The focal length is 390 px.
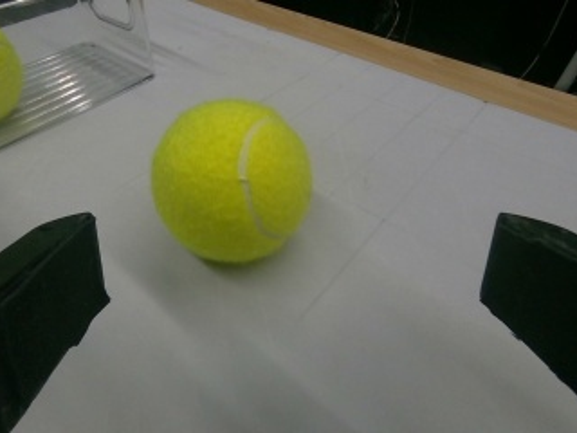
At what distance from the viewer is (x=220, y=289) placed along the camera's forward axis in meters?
0.162

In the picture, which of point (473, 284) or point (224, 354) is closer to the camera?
point (224, 354)

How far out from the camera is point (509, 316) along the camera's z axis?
0.089m

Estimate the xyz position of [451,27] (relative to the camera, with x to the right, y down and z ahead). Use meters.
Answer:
(0.569, -0.660, 1.412)

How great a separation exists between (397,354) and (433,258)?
5.2 centimetres

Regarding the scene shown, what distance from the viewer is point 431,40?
147.5 cm

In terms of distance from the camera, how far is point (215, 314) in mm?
154

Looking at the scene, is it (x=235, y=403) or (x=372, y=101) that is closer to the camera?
(x=235, y=403)

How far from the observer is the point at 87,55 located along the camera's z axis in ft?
0.858

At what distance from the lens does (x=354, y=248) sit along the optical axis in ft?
0.597

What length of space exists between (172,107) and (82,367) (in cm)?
17.6

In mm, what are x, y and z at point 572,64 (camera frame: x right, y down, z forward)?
(843, -454, 1229)

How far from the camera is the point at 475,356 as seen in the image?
0.150 meters

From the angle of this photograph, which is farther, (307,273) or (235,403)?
(307,273)

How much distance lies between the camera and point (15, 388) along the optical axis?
0.058 metres

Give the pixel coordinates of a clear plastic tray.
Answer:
(31,96)

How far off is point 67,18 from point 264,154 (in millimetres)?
196

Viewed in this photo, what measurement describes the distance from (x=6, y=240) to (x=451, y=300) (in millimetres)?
200
